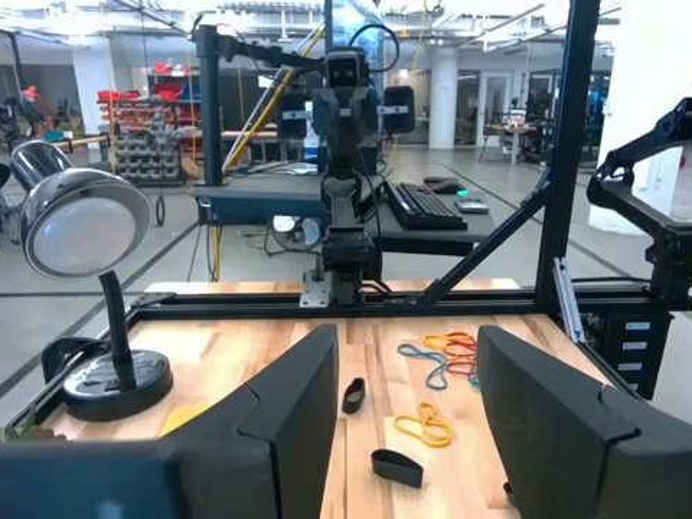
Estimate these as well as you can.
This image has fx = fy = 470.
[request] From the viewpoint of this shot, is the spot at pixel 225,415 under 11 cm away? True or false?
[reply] true
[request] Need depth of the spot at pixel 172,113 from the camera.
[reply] 407.8 cm
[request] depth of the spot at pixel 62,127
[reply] 435.8 cm
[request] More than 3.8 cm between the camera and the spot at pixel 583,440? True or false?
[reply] true
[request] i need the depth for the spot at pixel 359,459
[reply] 45.6 cm
